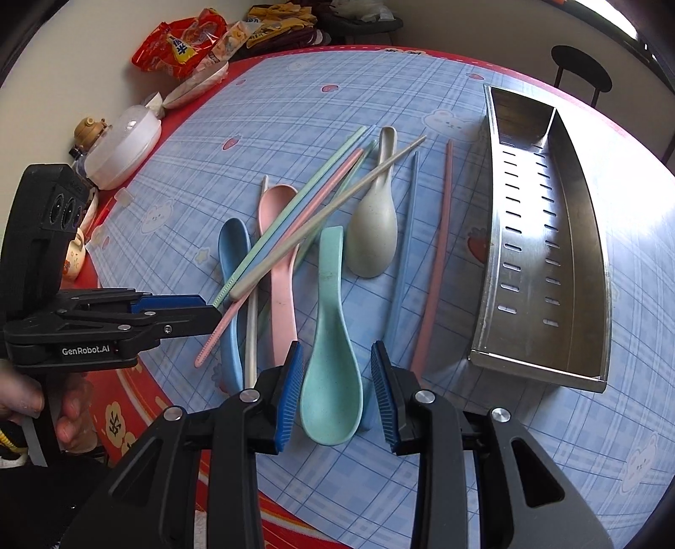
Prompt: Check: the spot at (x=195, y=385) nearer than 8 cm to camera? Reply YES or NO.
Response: NO

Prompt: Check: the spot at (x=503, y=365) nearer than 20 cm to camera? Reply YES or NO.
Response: YES

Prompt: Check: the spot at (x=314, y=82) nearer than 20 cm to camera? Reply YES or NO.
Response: NO

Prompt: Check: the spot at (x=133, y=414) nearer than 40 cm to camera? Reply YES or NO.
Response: YES

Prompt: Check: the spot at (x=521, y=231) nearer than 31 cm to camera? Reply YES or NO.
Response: YES

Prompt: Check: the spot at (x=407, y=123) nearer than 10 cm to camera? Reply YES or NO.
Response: NO

